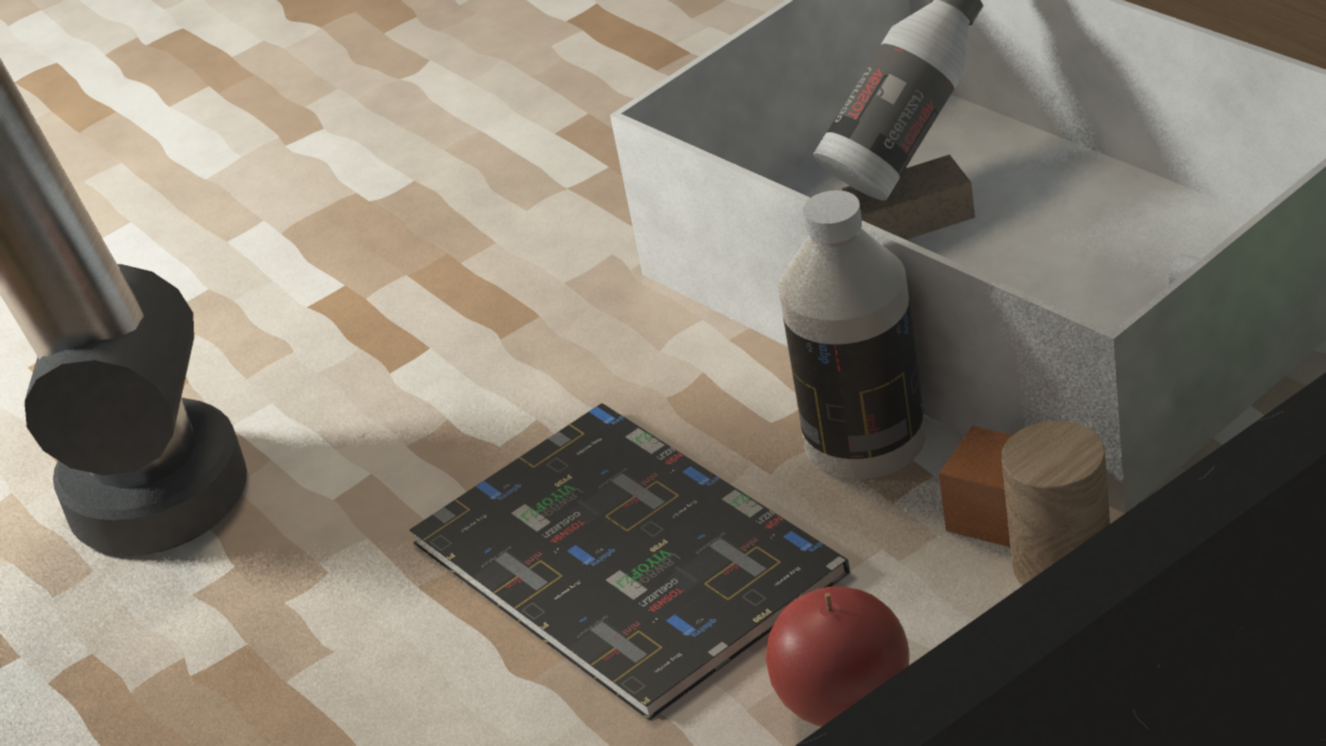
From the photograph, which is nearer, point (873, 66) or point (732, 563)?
point (732, 563)

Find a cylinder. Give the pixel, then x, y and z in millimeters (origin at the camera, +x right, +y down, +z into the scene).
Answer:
[1052,492], at (196, 60, 1329)

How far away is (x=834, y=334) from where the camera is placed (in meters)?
1.410

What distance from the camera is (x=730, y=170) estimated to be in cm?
152.0

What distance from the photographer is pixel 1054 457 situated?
4.408ft

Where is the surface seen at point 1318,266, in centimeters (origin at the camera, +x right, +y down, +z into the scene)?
(36.3, -5.9, 146.5)

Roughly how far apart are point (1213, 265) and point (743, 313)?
1.045 ft

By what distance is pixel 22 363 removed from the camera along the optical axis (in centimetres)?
168.9

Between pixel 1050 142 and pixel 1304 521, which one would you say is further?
pixel 1050 142

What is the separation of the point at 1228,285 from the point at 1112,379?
95 mm

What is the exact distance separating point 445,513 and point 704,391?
0.175m

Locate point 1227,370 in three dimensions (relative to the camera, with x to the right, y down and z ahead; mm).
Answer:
(306, -1, 1436)

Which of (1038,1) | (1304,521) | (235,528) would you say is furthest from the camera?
(1038,1)

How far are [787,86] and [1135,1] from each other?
1590mm

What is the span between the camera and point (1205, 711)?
25.19 inches

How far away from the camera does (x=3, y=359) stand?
5.563 feet

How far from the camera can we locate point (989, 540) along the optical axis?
1415 millimetres

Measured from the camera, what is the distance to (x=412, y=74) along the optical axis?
189.2cm
